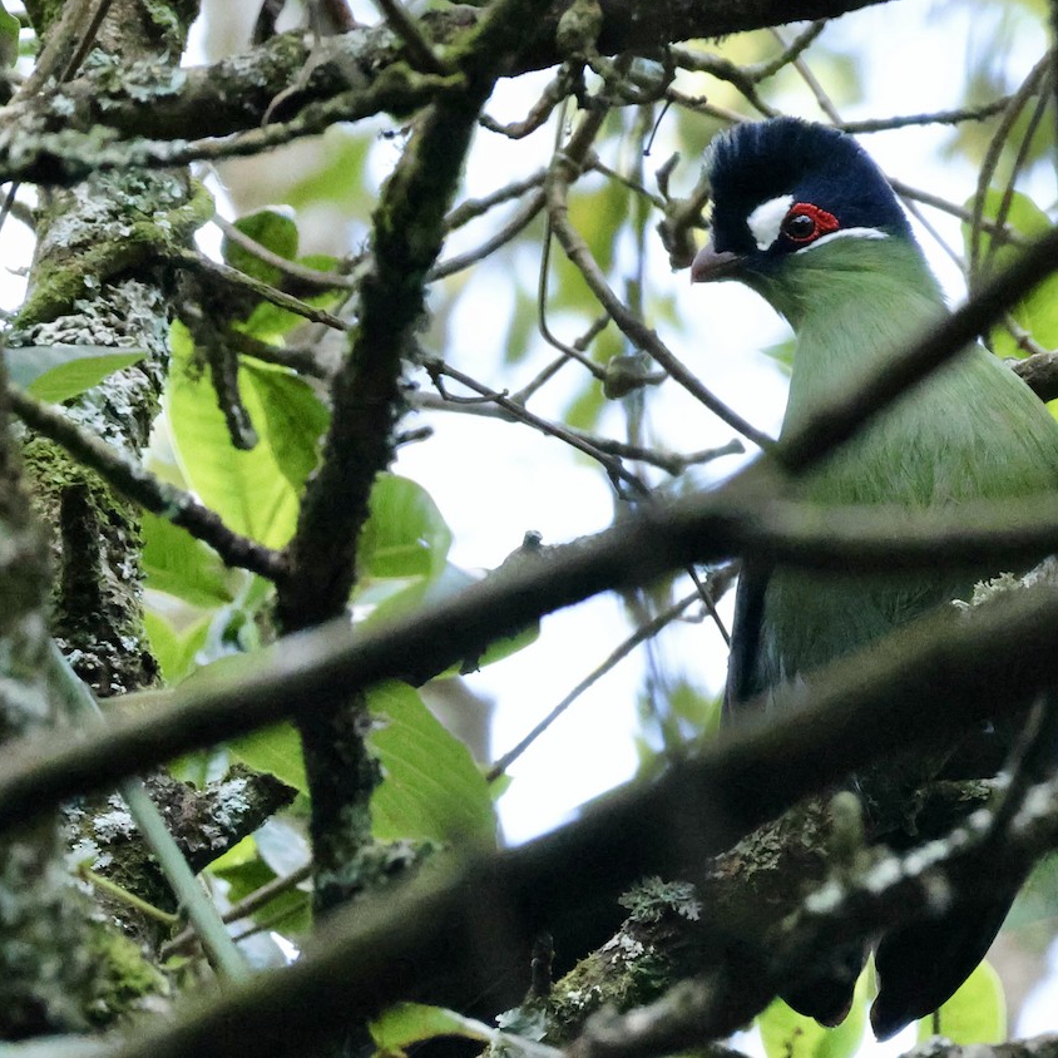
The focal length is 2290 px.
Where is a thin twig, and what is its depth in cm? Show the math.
Location: (146, 487)
Opposite edges: (8, 394), (281, 577)
Size in pixels = √((281 - 8)² + (577 - 394)²) = 329 px
Physical size ≈ 12.6 cm
Depth = focal length · physical size / size in pixels = 2290 · 12.6 / 329 = 87.7 cm
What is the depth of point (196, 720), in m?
0.74
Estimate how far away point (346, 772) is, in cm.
86.7
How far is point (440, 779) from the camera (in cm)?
102.9
